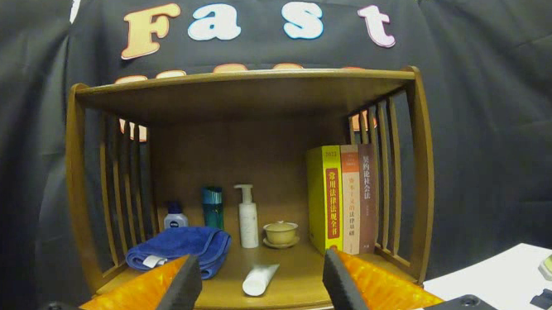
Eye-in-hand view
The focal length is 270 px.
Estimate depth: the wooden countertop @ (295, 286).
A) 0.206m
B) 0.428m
B
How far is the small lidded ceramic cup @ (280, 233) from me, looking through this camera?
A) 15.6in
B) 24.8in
B
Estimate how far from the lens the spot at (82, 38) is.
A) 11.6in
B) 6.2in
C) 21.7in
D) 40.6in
D
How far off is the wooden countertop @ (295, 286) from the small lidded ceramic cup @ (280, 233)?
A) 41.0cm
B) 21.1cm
B
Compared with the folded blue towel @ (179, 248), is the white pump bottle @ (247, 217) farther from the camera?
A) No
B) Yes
B
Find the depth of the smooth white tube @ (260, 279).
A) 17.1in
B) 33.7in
A
